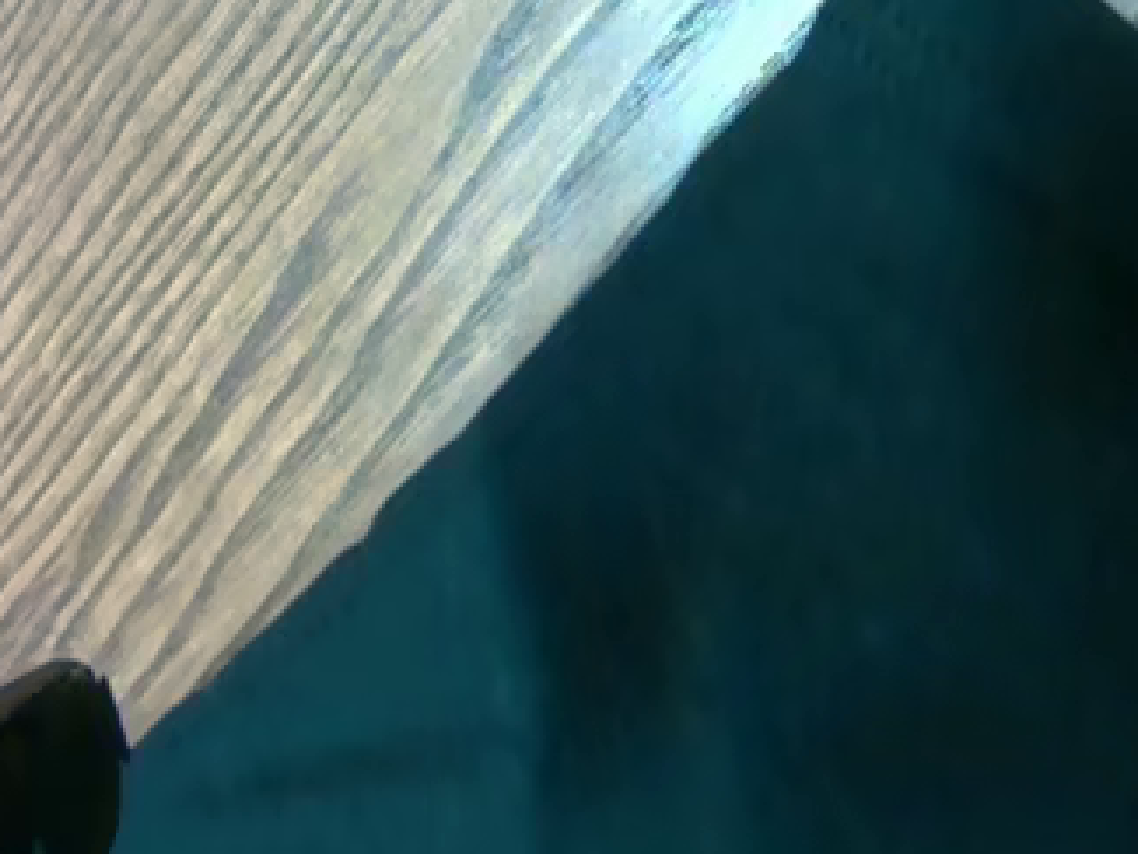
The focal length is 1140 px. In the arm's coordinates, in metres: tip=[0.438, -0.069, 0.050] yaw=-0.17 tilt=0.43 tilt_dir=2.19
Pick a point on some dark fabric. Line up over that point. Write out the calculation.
Dark fabric: at (1003, 432)
Where the gripper would land: (775, 524)
Gap right in the picture ~ 0.028 m
Gap up in the picture ~ 0.015 m
Picture right, in the arm's axes = (cos(yaw), sin(yaw)) = (cos(-0.17), sin(-0.17)) = (0.986, -0.169)
Picture up, in the arm's axes = (-sin(yaw), cos(yaw)) = (0.169, 0.986)
Move = gap right * picture right + gap up * picture up = 0.028 * (0.986, -0.169) + 0.015 * (0.169, 0.986) = (0.030, 0.010) m
Target = tip + move = (0.438, -0.069) + (0.030, 0.010) = (0.468, -0.059) m
Distance to move = sqrt(0.030**2 + 0.010**2) = 0.032 m
Already lined up (within 0.02 m)? 0.032 >= 0.02, so no
